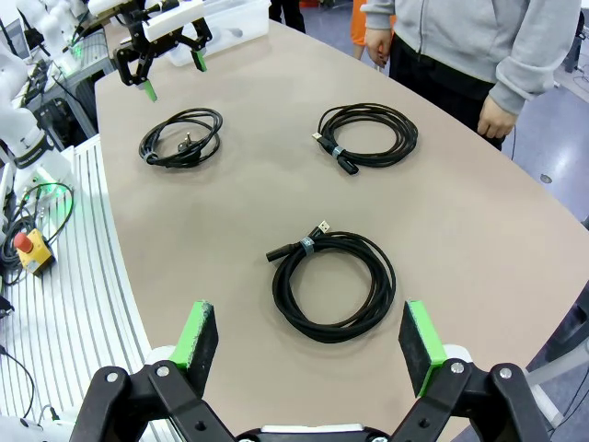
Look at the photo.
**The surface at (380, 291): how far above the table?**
1.5 cm

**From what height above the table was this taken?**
34.7 cm

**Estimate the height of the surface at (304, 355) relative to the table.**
0.0 cm

